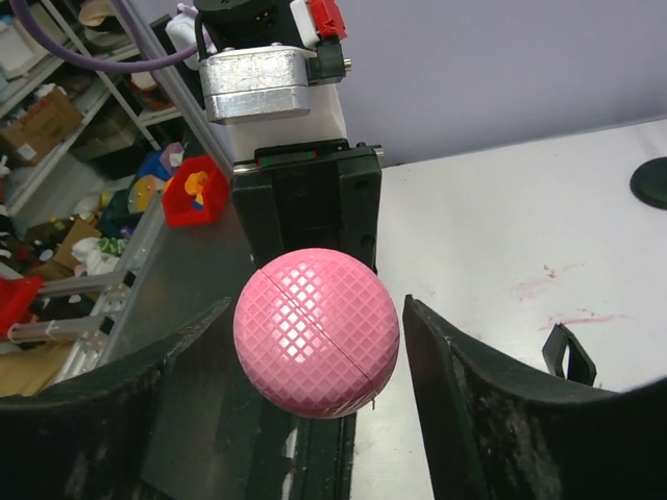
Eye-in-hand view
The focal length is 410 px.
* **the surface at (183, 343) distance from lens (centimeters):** 9.9
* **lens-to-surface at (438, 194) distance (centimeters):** 77.9
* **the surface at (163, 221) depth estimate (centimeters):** 101.9
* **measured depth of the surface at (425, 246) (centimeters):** 70.9
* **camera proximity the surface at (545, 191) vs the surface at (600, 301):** surface at (600, 301)
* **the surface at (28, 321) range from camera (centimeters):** 96.8
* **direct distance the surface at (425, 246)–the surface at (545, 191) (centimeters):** 22.7
